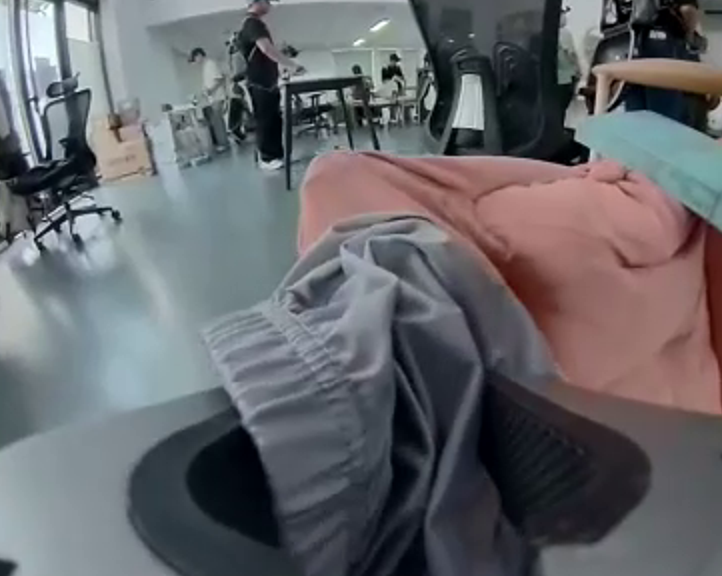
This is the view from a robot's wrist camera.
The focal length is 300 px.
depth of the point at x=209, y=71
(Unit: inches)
From the viewpoint of this photo, the point at x=209, y=71 is 141.6 in away.
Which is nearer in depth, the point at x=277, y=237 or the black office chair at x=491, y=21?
In the depth comparison of the point at x=277, y=237 and the black office chair at x=491, y=21, the closer one is the black office chair at x=491, y=21.
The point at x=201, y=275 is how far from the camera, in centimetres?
Looking through the camera, the point at x=201, y=275 is about 130.7 cm away.
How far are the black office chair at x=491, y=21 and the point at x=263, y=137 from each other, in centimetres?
The distance from the black office chair at x=491, y=21 to the point at x=263, y=137 is 241.7 cm.
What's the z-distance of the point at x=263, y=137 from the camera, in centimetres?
The point at x=263, y=137 lies at roughly 250.7 cm from the camera.
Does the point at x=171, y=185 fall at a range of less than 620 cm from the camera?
yep
